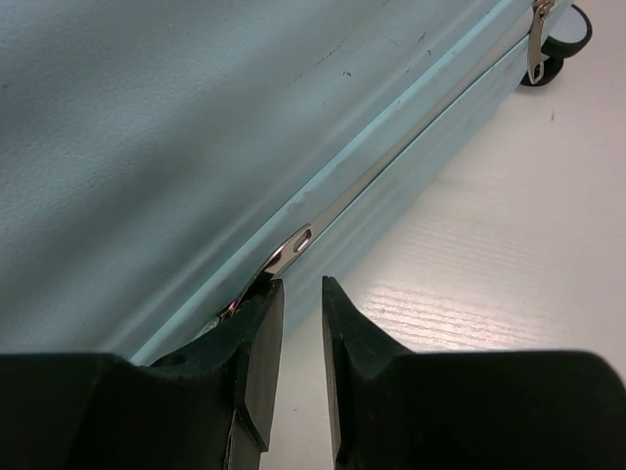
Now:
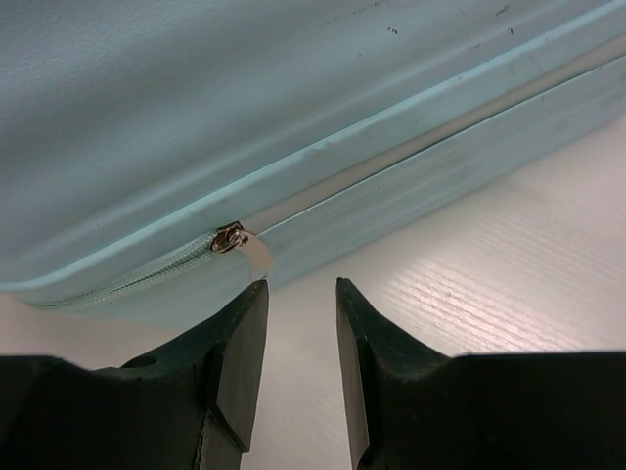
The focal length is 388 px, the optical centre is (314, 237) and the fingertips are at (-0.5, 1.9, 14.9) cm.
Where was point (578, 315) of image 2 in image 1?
[500, 299]
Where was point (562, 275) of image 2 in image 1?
[477, 265]
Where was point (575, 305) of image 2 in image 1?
[495, 290]
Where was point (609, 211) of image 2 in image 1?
[500, 199]
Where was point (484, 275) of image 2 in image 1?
[410, 284]
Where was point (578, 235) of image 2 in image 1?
[481, 226]
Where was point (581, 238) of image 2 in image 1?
[484, 228]
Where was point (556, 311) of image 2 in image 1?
[480, 300]
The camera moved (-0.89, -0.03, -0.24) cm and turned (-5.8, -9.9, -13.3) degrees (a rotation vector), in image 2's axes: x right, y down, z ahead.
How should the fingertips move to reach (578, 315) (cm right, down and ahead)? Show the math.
Same point in image 1: (500, 299)
Lens distortion: small
With the camera's turn undone = (500, 299) rotated by (5.8, 9.9, 13.3) degrees = (569, 316)
Parallax in x = 569 - 578 = -9 px, too small to triangulate
Estimated depth: about 24.6 cm
Right of the camera: about 17.0 cm
Down from the camera: about 5.0 cm
From the fingertips = (right, down, depth) - fingertips = (17.0, 5.0, 24.6) - (-0.5, 1.9, 14.9) = (17.5, 3.1, 9.7) cm
Would closing now pinch that exact spot? no
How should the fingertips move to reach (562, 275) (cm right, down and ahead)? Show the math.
Same point in image 1: (477, 265)
Lens distortion: small
With the camera's turn undone = (477, 265) rotated by (5.8, 9.9, 13.3) degrees = (553, 275)
Parallax in x = 553 - 562 = -9 px, too small to triangulate
Estimated depth: about 25.6 cm
Right of the camera: about 16.6 cm
Down from the camera: about 2.5 cm
From the fingertips = (right, down, depth) - fingertips = (16.6, 2.5, 25.6) - (-0.5, 1.9, 14.9) = (17.1, 0.6, 10.7) cm
Would closing now pinch that exact spot? no
